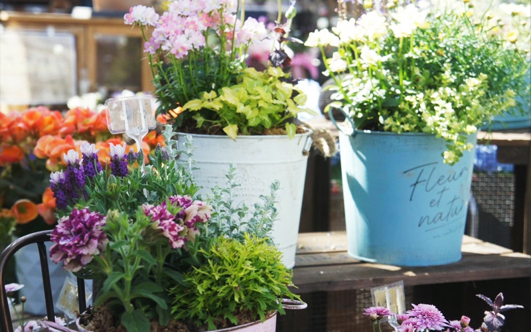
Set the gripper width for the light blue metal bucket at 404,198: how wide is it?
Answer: 0.3 metres, roughly.
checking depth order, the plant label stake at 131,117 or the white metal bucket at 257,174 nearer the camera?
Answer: The plant label stake is closest.
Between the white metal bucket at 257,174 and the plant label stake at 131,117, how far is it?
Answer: It's about 0.3 metres.
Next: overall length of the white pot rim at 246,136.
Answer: 0.2 metres.
